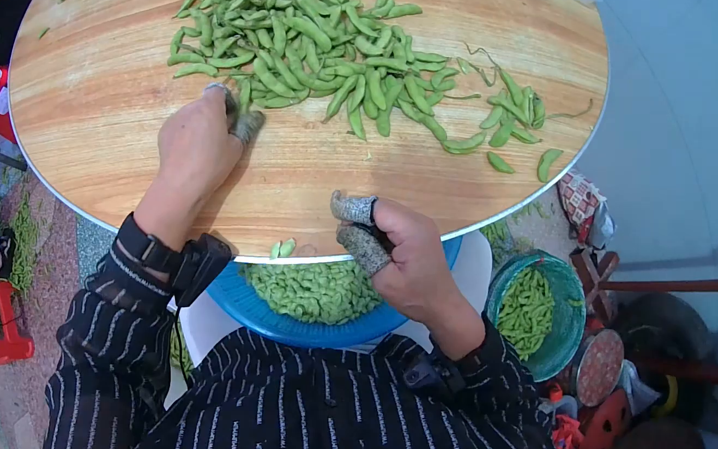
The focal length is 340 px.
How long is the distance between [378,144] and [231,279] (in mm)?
301

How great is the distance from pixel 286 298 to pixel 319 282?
5.5 centimetres

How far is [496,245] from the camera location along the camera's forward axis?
1098 mm

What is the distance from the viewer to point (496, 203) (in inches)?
12.78

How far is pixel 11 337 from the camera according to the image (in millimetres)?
777

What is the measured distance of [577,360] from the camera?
802mm

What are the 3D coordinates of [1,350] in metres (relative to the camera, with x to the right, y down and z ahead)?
(-1.541, 0.563, 0.737)

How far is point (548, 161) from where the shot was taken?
328 mm

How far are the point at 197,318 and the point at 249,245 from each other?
277mm

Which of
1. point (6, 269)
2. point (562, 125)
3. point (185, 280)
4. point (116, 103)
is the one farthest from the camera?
point (6, 269)

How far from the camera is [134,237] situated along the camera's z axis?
8.83 inches

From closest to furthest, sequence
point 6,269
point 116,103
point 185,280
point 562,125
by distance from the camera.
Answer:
point 185,280 < point 116,103 < point 562,125 < point 6,269

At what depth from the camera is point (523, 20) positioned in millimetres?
374

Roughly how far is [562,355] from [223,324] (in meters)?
0.82

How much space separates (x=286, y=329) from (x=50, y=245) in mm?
1288

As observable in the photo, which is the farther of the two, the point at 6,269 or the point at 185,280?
the point at 6,269

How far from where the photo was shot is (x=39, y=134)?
0.944ft

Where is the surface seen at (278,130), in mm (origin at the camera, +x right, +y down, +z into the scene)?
(-76, -93, 312)

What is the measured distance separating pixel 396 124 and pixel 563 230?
1127 mm

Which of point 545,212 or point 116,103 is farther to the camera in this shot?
point 545,212

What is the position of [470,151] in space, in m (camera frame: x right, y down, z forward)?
(0.116, -0.074, 0.327)

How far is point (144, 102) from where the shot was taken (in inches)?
12.06
